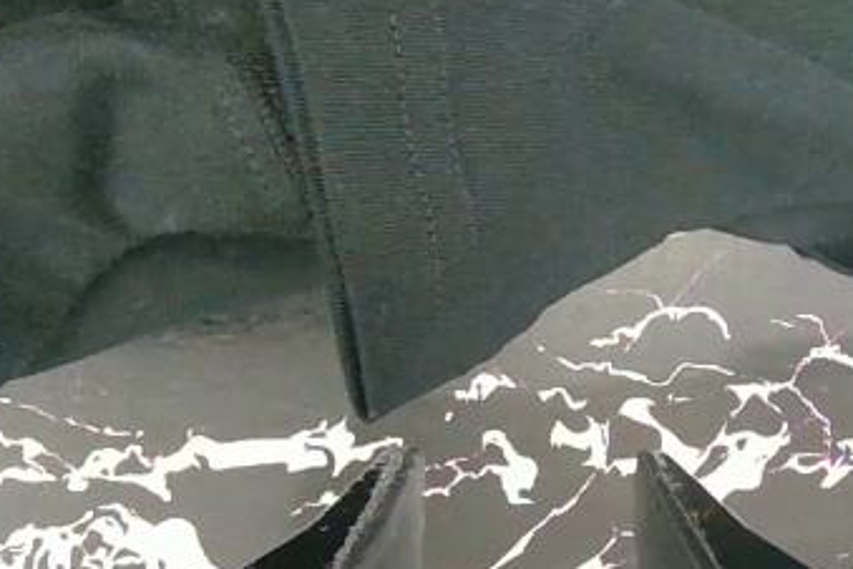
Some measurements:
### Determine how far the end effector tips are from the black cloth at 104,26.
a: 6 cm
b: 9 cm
b

